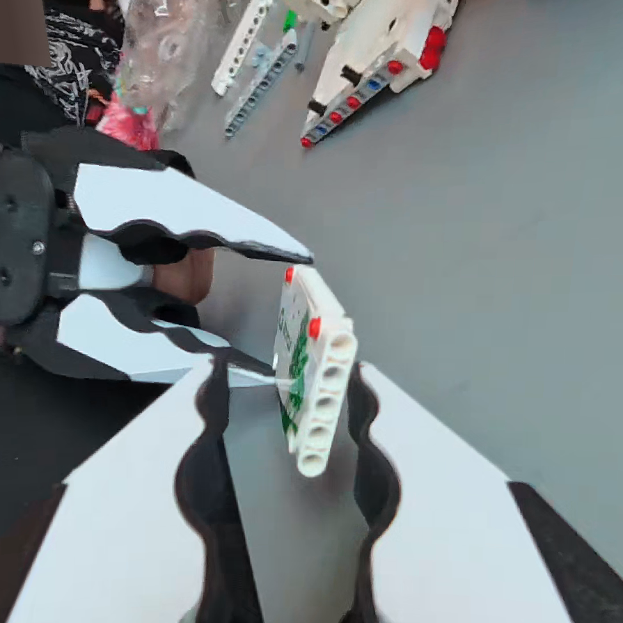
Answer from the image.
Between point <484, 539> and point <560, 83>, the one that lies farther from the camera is point <560, 83>.
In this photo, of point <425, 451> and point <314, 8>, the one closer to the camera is point <425, 451>.
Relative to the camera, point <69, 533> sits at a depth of 7.7 cm.
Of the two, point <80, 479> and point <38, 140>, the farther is point <38, 140>.
